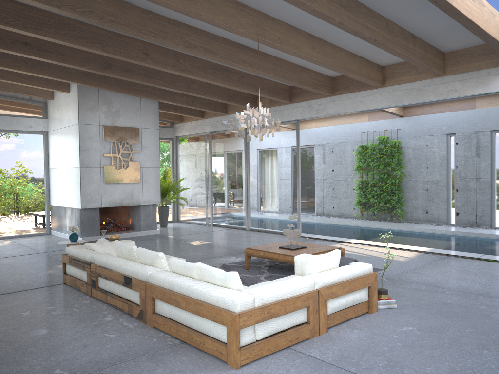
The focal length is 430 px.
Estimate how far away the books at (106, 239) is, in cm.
704.5
